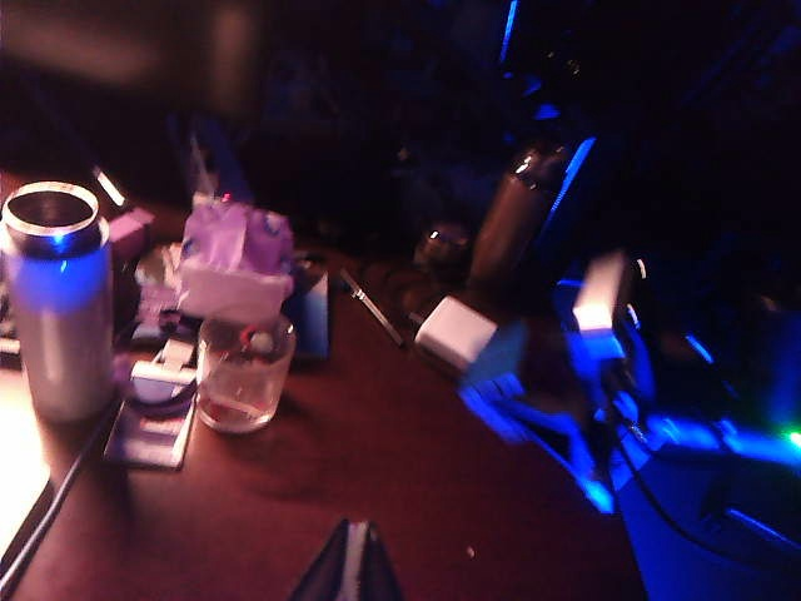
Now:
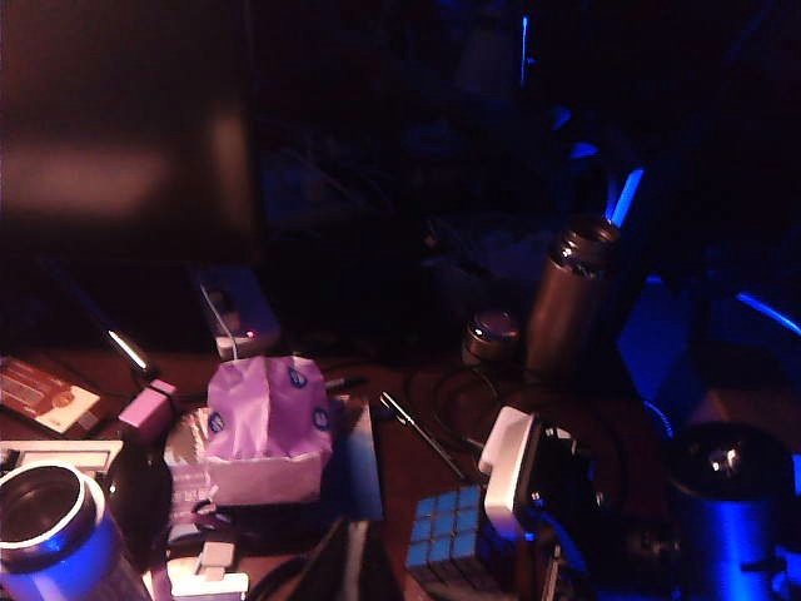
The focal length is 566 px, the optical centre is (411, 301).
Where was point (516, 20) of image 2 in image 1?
[506, 2]
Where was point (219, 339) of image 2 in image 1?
[196, 196]
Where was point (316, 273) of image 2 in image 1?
[291, 170]
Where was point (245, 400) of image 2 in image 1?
[223, 230]
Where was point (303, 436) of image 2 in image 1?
[270, 271]
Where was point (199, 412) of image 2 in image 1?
[172, 247]
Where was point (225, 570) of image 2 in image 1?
[183, 364]
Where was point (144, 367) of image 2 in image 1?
[121, 205]
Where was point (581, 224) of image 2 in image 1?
[537, 146]
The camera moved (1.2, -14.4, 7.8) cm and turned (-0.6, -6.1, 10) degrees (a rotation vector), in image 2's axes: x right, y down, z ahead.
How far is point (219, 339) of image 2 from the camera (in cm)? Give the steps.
Same point in image 1: (196, 196)
Lens distortion: small
Corrected for the turn = (196, 196) rotated by (0.6, 6.1, -10) degrees = (247, 226)
Disparity in y = 226 - 339 = -113 px
Pixels from centre = 226 - 301 = -75 px
Depth = (focal length × move down - pixels from centre × move ahead) / disparity = (566 × (-14.4) - (-75) × 7.8) / (-113) = (-8150.4 - (-585)) / (-113) = -7565.4 / (-113) = 67.0 cm
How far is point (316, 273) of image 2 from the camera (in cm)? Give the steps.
Same point in image 1: (291, 170)
Lens distortion: small
Corrected for the turn = (291, 170) rotated by (0.6, 6.1, -10) degrees = (331, 184)
Disparity in y = 184 - 273 = -89 px
Pixels from centre = 184 - 301 = -117 px
Depth = (focal length × move down - pixels from centre × move ahead) / disparity = (566 × (-14.4) - (-117) × 7.8) / (-89) = (-8150.4 - (-912.6)) / (-89) = -7237.8 / (-89) = 81.3 cm
